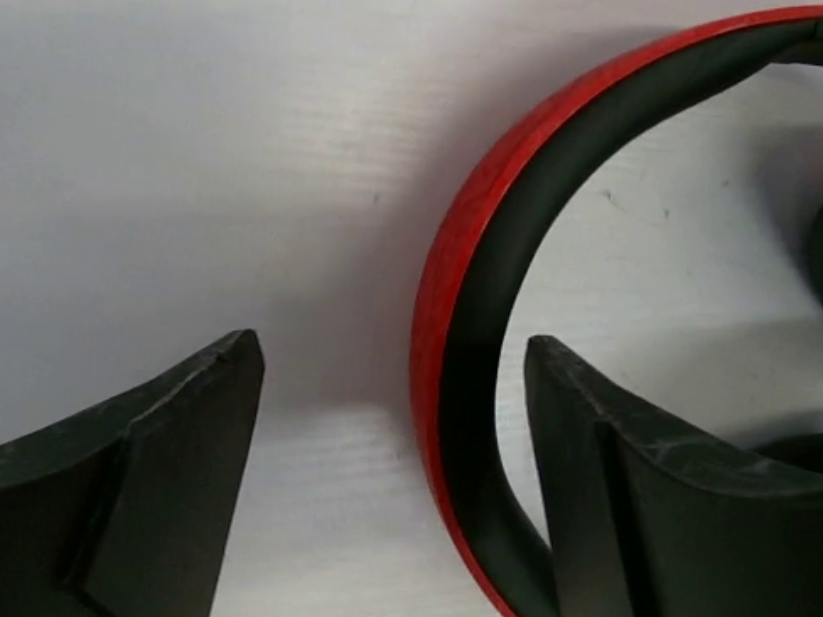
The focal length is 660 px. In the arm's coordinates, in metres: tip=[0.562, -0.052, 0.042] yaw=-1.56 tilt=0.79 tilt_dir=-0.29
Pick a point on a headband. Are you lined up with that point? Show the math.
Headband: at (461, 321)
Where the gripper would land if it went straight down: (372, 331)
Gap right in the picture ~ 0.013 m
Gap up in the picture ~ 0.008 m
Picture right, in the arm's axes = (cos(yaw), sin(yaw)) = (cos(-1.56), sin(-1.56)) = (0.011, -1.000)
Picture up, in the arm's axes = (-sin(yaw), cos(yaw)) = (1.000, 0.011)
Move = gap right * picture right + gap up * picture up = 0.013 * (0.011, -1.000) + 0.008 * (1.000, 0.011) = (0.008, -0.013) m
Target = tip + move = (0.562, -0.052) + (0.008, -0.013) = (0.570, -0.065) m
Distance to move = sqrt(0.008**2 + (-0.013)**2) = 0.015 m
Lined up (within 0.02 m)? 0.015 < 0.02, so yes
